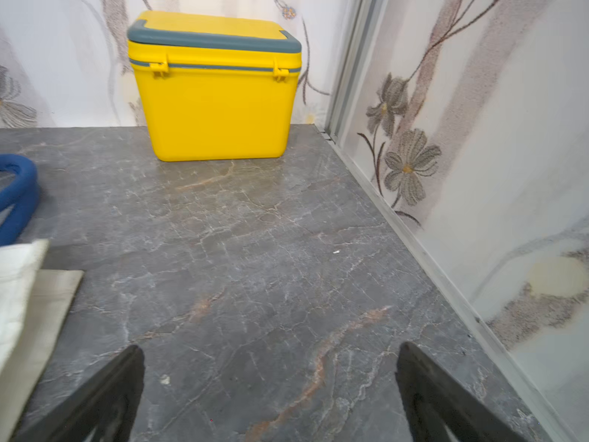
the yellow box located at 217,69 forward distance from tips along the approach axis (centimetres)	29.3
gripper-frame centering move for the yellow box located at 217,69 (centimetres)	left 6.4 and up 10.2
